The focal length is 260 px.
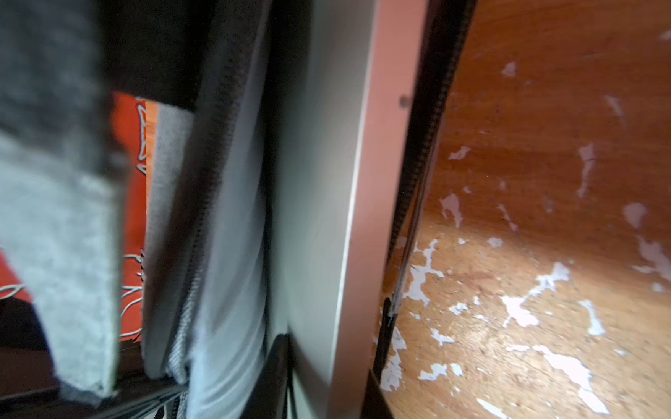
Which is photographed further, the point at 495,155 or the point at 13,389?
the point at 495,155

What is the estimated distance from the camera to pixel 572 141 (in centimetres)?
12.8

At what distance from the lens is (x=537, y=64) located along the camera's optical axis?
133 millimetres

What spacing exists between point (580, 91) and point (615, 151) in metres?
0.03

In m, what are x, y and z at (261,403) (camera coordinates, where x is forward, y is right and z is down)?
(0.064, -0.019, 0.045)

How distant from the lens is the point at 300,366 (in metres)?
0.08

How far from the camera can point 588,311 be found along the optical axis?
0.427ft

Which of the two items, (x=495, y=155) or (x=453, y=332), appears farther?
(x=453, y=332)

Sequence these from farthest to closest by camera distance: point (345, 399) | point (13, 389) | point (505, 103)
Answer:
point (505, 103), point (13, 389), point (345, 399)

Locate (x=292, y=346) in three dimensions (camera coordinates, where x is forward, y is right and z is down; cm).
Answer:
(8.4, -1.4, 4.2)

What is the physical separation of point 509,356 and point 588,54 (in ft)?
0.47

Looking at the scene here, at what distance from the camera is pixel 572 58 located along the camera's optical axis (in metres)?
0.12

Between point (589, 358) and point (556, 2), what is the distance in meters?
0.16

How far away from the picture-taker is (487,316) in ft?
0.51

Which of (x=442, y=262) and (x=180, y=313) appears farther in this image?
(x=442, y=262)

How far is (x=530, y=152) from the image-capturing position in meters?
0.14

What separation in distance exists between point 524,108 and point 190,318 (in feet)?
0.59

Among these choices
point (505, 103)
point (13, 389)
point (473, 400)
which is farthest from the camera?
point (473, 400)

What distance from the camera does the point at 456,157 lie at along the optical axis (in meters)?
0.16

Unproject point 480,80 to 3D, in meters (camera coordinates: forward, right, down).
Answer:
(0.147, 0.080, -0.067)

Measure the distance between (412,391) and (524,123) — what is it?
0.564ft

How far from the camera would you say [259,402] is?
6.4cm

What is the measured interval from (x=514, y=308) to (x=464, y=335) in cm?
3.3
